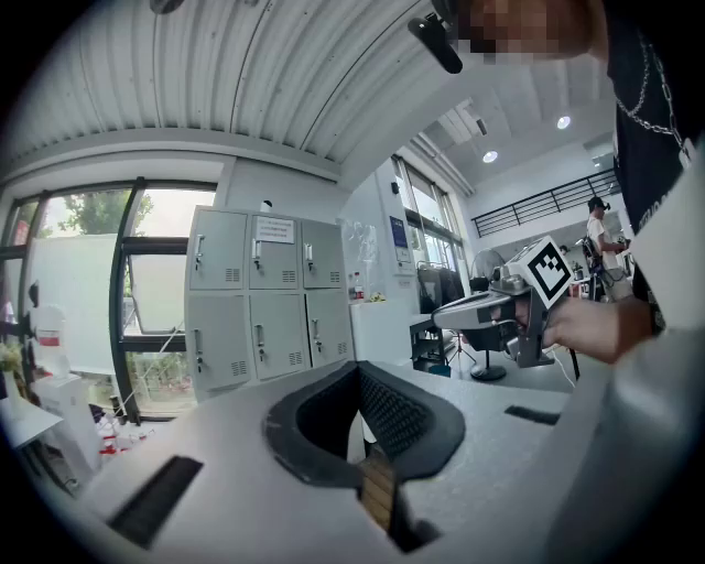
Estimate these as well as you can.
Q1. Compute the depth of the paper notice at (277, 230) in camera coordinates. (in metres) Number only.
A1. 0.90

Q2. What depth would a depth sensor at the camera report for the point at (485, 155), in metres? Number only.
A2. 3.51

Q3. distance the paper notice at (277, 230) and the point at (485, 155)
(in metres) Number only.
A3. 6.20

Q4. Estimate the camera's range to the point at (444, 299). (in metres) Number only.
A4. 2.15

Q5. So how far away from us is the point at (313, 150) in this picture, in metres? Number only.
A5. 1.53

